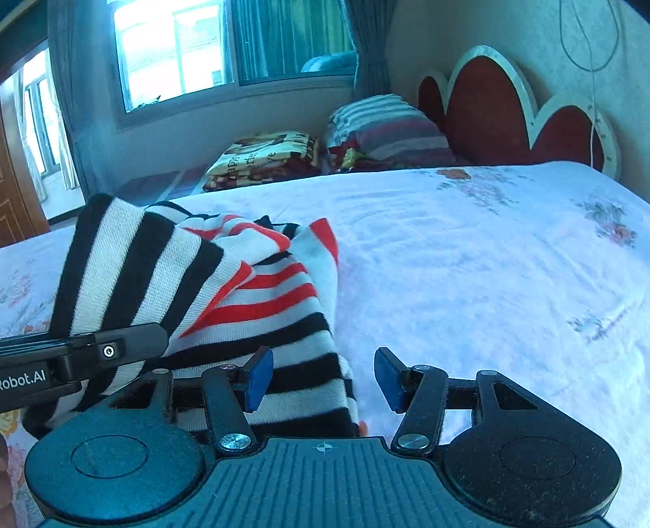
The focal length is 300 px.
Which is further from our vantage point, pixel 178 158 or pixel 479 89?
pixel 178 158

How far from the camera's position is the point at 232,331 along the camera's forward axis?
0.677 ft

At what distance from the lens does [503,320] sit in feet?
0.71

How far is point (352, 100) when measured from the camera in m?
1.63

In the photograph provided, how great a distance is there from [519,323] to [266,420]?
0.20 metres

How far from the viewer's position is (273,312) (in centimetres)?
22.0

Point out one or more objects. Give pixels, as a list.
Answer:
- window (228, 49)

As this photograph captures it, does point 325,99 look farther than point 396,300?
Yes

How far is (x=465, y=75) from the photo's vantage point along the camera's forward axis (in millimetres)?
1086

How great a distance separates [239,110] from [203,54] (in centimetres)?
58.0

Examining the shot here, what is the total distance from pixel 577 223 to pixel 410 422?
0.45 m

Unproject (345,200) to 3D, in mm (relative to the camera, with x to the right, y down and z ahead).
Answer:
(29, -112, 413)

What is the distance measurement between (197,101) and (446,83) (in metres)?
1.46

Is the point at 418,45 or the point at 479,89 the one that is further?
the point at 418,45

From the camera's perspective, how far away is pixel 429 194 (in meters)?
0.42

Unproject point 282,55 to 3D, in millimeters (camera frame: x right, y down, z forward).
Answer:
(-396, -2096, 2226)

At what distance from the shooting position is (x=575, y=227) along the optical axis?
31.3 centimetres

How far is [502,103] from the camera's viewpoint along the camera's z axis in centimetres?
92.2
